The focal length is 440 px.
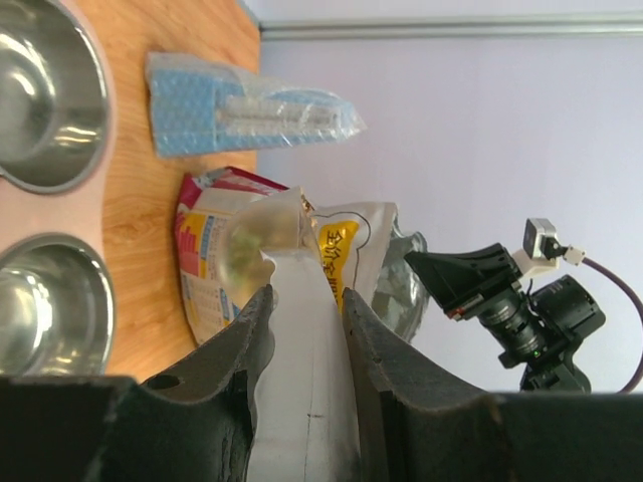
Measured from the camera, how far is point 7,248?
0.237m

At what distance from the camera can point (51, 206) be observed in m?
0.269

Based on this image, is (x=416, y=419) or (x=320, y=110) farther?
(x=320, y=110)

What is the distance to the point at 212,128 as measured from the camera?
1.518ft

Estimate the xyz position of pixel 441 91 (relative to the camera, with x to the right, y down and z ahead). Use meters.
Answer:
(0.233, -0.291, 0.851)

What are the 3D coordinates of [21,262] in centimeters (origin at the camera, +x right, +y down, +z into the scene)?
(-19.6, 1.4, 27.7)

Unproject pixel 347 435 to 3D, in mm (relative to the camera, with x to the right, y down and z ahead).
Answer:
(5, 42, 94)

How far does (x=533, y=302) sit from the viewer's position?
0.534 m

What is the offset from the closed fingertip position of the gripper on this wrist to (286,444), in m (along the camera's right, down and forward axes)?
(-0.003, 0.023, -0.062)

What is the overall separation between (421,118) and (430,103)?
3.3cm

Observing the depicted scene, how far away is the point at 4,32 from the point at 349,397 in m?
0.295

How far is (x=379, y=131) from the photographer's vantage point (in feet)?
2.883

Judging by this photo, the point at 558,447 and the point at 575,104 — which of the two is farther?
the point at 575,104

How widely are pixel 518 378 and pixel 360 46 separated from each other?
74.1 centimetres

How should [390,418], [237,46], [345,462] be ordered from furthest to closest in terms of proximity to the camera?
[237,46], [345,462], [390,418]

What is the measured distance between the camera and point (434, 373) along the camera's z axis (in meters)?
0.081

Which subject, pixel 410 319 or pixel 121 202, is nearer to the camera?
pixel 121 202

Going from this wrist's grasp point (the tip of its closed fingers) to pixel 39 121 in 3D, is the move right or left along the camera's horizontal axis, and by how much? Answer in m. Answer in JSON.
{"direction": "left", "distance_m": 0.187}

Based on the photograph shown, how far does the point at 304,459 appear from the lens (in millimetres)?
85

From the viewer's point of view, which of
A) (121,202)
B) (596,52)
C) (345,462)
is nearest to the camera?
(345,462)

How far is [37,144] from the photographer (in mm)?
287

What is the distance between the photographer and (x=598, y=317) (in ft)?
1.741

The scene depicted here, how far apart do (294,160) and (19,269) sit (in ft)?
2.224

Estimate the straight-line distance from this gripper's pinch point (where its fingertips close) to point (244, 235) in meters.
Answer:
0.054

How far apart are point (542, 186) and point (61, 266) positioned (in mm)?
818

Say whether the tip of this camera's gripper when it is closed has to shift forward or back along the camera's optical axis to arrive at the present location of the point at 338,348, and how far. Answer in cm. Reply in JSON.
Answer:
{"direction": "back", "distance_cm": 3.2}

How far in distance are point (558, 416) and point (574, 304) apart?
569 millimetres
